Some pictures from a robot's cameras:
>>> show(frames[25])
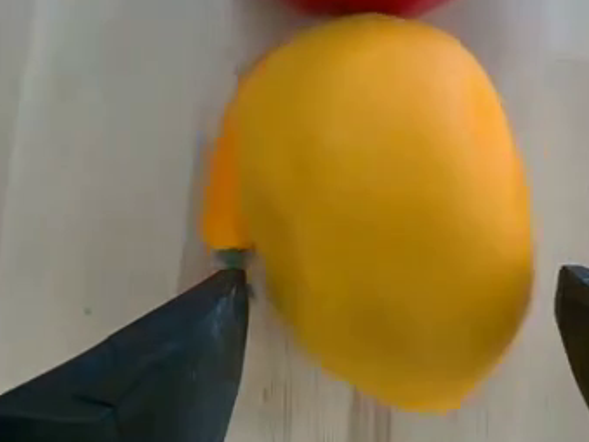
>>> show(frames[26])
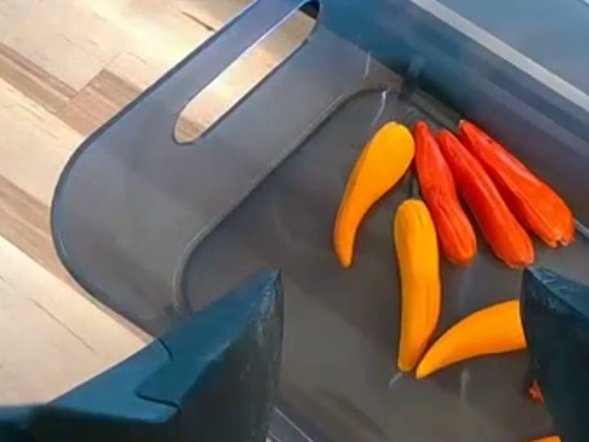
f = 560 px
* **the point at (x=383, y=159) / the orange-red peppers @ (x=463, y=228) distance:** 4 cm
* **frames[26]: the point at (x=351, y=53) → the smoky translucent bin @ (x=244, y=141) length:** 6 cm
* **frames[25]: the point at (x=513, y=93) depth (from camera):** 14 cm
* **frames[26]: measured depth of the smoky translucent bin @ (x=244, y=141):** 22 cm
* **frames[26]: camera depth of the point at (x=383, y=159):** 20 cm
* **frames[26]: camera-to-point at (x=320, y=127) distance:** 22 cm
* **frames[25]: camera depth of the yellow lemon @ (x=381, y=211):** 10 cm
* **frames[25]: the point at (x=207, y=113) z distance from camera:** 14 cm
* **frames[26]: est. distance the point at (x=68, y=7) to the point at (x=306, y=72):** 10 cm
